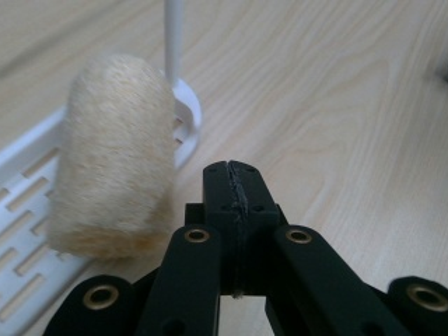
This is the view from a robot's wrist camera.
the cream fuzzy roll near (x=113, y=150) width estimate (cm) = 4.7
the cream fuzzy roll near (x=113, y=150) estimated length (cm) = 8.9
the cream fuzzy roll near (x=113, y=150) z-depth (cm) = 11.7
